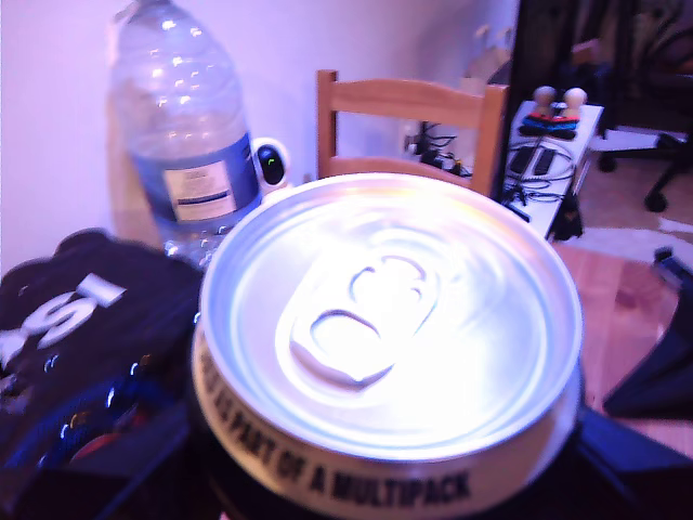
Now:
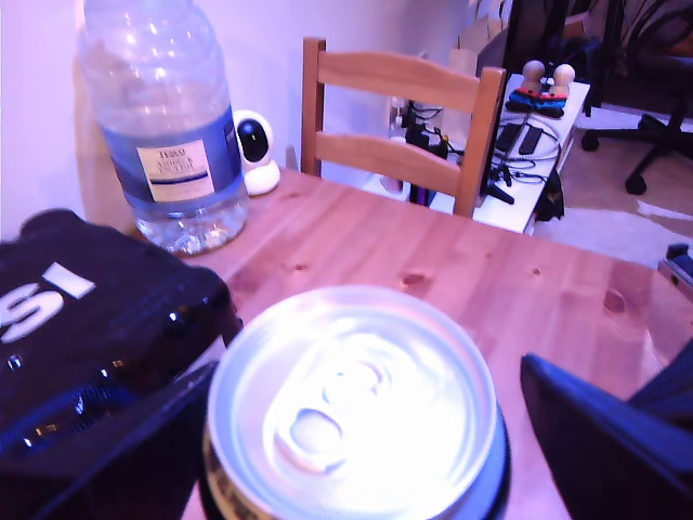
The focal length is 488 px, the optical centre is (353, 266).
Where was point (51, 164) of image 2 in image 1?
[86, 189]
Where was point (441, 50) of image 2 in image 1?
[450, 79]
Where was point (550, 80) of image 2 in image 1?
[562, 104]
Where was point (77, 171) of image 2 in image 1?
[109, 197]
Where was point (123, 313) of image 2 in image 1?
[151, 315]
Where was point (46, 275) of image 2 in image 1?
[81, 284]
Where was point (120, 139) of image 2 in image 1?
[148, 163]
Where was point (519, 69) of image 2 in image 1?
[529, 95]
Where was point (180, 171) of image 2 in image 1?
[203, 191]
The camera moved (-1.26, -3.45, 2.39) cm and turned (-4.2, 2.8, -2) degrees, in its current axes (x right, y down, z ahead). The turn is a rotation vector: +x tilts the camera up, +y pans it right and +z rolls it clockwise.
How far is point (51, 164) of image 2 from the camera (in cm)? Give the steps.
Same point in image 1: (86, 189)
Lens distortion: small
Without the rotation = (86, 189) rotated by (4.2, -2.8, 2) degrees = (53, 139)
Disparity in y = 139 - 164 = -25 px
Pixels from centre = 139 - 266 = -127 px
Depth = (focal length * move down - pixels from centre * move ahead) / disparity = (488 * (-3.45) - (-127) * 2.39) / (-25) = (-1683.6 - (-303.53)) / (-25) = -1380.07 / (-25) = 55.2 cm
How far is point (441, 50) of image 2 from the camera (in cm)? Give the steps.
Same point in image 1: (450, 79)
Lens distortion: small
Without the rotation = (450, 79) rotated by (4.2, -2.8, 2) degrees = (435, 42)
Disparity in y = 42 - 50 = -8 px, too small to triangulate
Depth by eye ~ 152.8 cm
